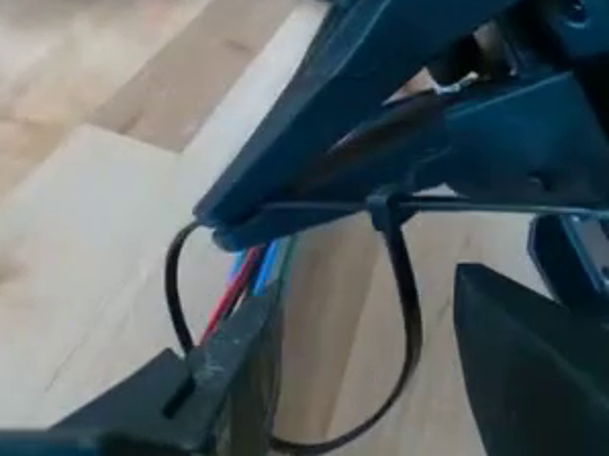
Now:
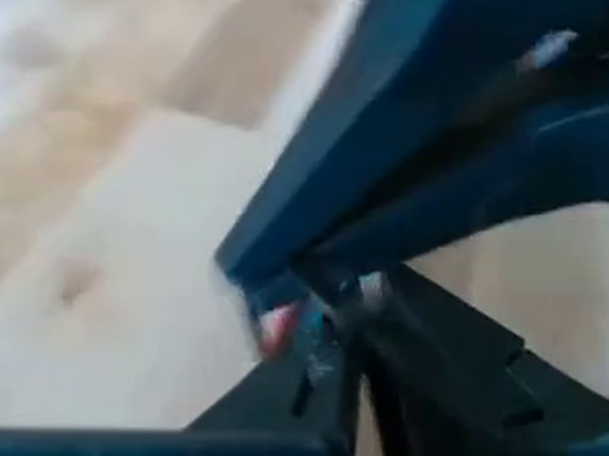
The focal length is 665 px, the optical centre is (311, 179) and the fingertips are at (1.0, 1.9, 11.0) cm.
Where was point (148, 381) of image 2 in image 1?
[60, 363]
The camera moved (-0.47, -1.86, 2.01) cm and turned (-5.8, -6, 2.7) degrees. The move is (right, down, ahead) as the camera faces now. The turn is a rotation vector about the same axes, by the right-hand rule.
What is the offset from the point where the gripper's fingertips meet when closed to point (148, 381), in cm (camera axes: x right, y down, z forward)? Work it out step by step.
In image 1: (60, 363)
Lens distortion: small
Corrected for the turn = (60, 363) rotated by (5.8, 6, -2.7) degrees = (148, 297)
Parallax in y = 297 − 381 = -84 px
Pixels from centre = 297 − 179 = 118 px
Depth = (focal length × move down − pixels from centre × move ahead) / parallax = (665 × (-1.86) − 118 × 2.01) / (-84) = (-1236.9 − 237.18) / (-84) = -1474.08 / (-84) = 17.5 cm
Right of the camera = (x − centre x) × depth / focal length = (148 − 311) × 17.5 / 665 = -4.3 cm
Down from the camera = (y − centre y) × depth / focal length = (381 − 179) × 17.5 / 665 = 5.3 cm
From the fingertips = (right, down, depth) − fingertips = (-4.3, 5.3, 17.5) − (1.0, 1.9, 11.0) = (-5.3, 3.4, 6.5) cm
Between the fingers? no
